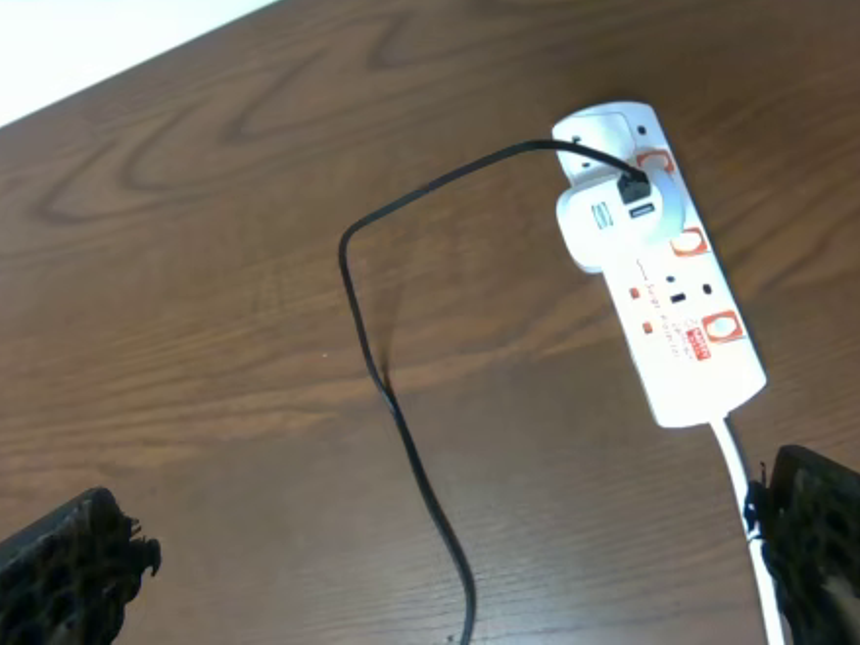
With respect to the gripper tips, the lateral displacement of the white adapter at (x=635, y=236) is 12 centimetres to the right.
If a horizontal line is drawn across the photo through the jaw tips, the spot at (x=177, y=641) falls below it.
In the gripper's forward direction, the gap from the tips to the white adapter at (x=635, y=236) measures 27 centimetres.
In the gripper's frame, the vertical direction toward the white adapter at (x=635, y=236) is down.
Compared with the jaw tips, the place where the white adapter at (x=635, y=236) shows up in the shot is higher.
